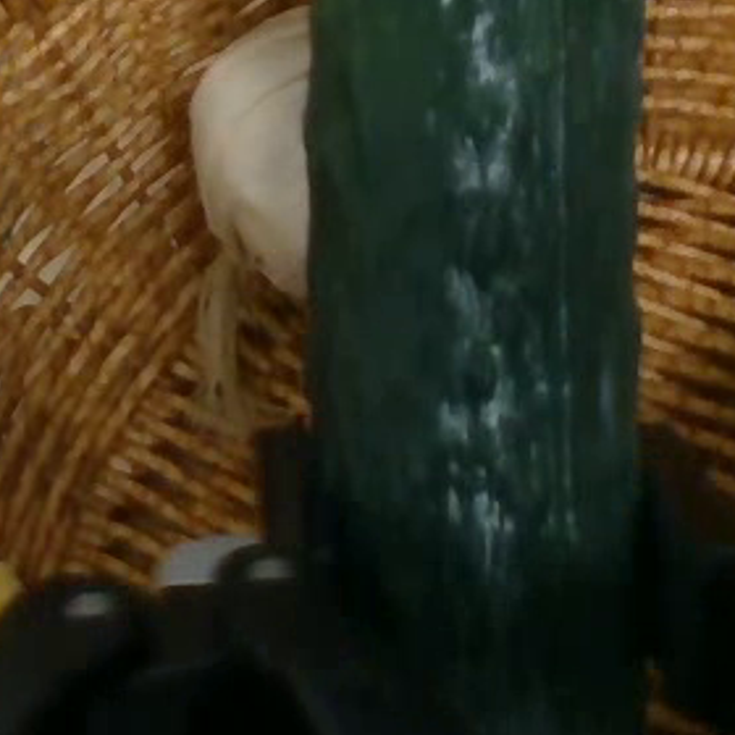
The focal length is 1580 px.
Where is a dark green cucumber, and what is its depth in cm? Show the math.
Location: (484, 229)
Edge pixels: (313, 227), (636, 230)
Size in pixels = sqrt((636 - 313)**2 + (230 - 227)**2) = 323 px
Physical size ~ 3.4 cm
Depth = focal length * physical size / size in pixels = 1580 * 3.4 / 323 = 16.6 cm
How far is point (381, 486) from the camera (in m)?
0.165
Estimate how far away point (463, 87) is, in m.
0.158
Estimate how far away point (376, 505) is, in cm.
16.6
